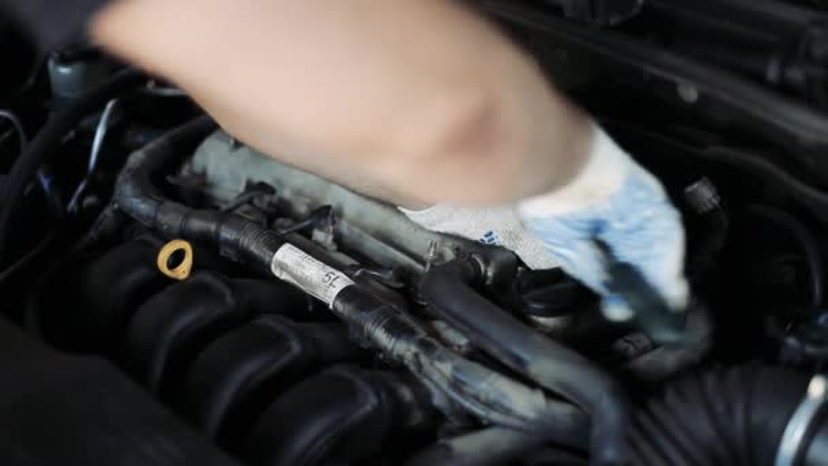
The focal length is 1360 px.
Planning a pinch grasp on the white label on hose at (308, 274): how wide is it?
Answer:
27 millimeters
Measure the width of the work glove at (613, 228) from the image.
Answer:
96 millimeters
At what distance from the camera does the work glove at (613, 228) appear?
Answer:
1026 millimeters
